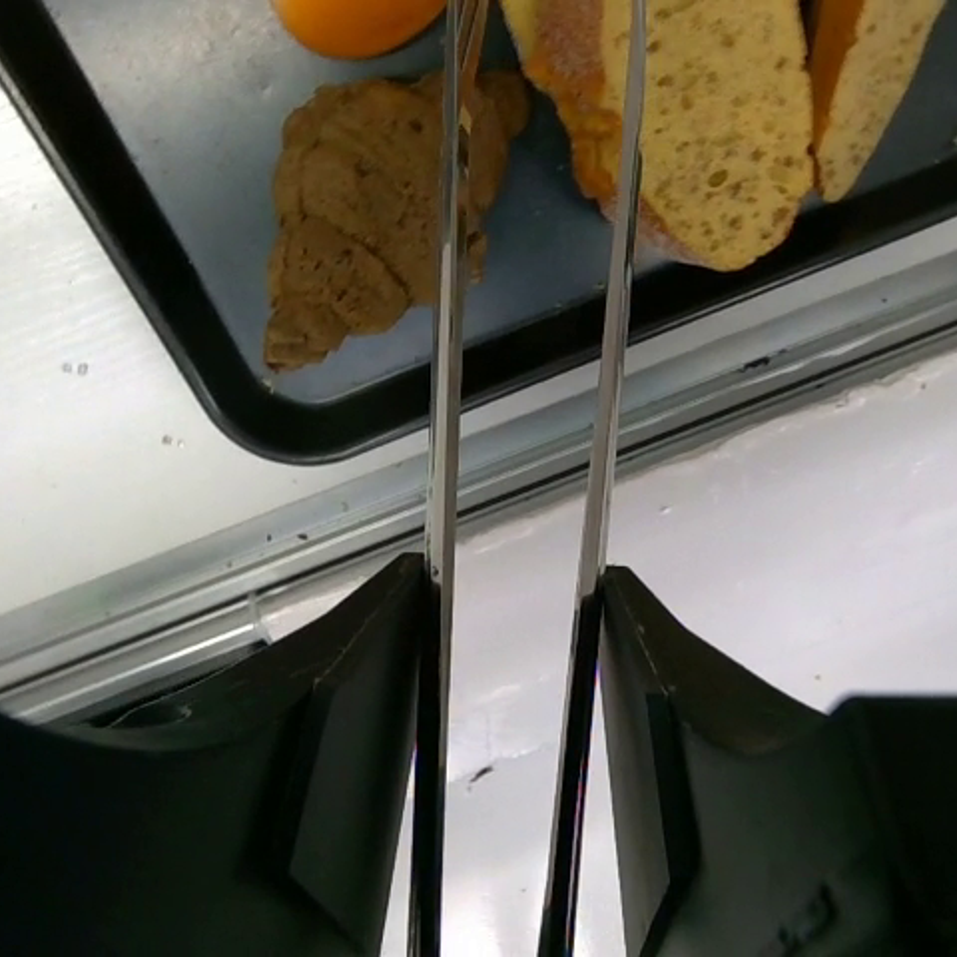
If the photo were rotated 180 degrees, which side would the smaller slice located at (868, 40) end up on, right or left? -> Left.
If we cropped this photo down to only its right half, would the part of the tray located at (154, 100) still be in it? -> No.
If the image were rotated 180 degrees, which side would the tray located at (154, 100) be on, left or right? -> Right.
